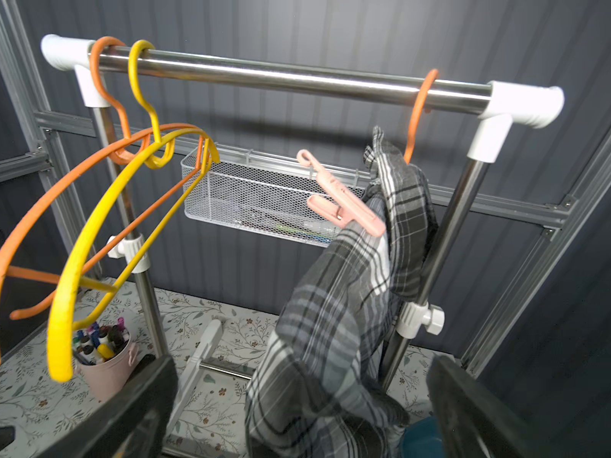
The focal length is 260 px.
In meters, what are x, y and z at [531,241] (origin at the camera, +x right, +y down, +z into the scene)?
(0.497, 0.026, 0.561)

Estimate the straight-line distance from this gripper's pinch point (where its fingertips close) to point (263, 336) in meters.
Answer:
0.69

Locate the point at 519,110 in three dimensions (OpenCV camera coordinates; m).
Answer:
(0.169, -0.087, 0.200)

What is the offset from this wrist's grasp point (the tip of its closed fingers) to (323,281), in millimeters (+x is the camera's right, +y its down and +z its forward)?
(9, -21, 55)

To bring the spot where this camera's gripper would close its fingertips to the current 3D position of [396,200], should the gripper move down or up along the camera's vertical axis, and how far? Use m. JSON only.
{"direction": "up", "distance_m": 0.070}

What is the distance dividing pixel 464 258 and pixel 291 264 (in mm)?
428

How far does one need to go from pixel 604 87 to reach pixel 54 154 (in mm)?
1156

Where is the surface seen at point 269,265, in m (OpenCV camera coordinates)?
(-0.101, 0.092, 0.714)

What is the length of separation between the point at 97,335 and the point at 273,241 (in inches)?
15.90

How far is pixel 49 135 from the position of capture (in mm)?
633

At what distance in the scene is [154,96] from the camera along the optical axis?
55.2 centimetres

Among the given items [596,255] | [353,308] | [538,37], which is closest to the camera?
[353,308]

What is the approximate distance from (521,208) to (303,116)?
0.47 m

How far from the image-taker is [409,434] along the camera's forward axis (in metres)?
0.53

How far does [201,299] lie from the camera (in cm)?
81.4

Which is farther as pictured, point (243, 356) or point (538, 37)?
point (243, 356)

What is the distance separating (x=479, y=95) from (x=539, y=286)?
0.56 m

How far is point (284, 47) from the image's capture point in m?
0.47

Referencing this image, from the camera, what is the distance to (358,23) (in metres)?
0.43

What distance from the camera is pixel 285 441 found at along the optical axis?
0.12 meters

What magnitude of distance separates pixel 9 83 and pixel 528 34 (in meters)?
1.01

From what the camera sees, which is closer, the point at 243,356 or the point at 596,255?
the point at 596,255

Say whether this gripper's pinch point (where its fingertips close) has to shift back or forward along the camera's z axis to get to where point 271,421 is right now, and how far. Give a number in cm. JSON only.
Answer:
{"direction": "back", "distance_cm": 2.8}

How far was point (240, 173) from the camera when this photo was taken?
0.56 meters

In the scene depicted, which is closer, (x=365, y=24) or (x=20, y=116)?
(x=365, y=24)

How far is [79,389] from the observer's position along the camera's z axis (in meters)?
0.57

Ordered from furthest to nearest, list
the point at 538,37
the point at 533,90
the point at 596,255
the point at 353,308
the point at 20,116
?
1. the point at 20,116
2. the point at 596,255
3. the point at 538,37
4. the point at 533,90
5. the point at 353,308
